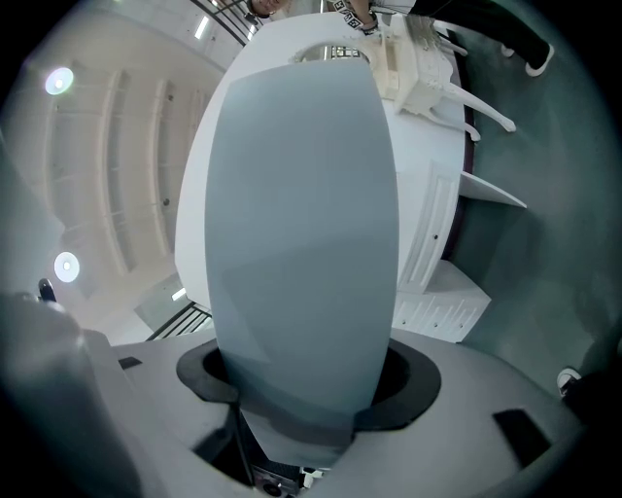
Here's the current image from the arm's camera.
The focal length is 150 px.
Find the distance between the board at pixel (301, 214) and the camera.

It's 56 millimeters away.

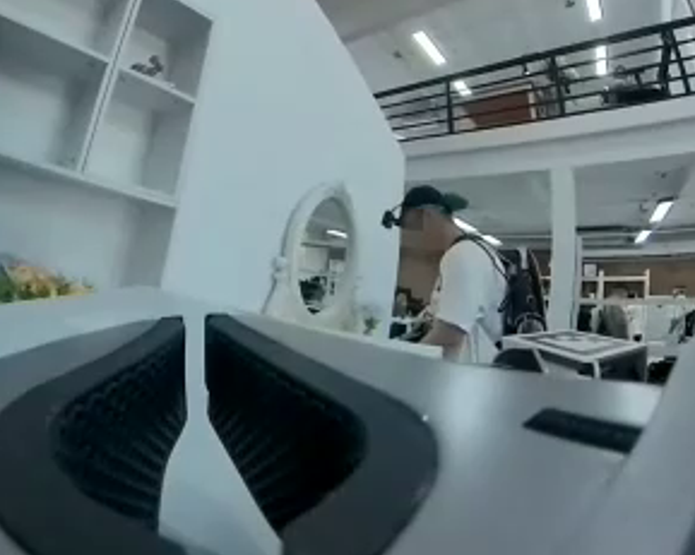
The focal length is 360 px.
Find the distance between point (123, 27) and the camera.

It's 691 millimeters away.

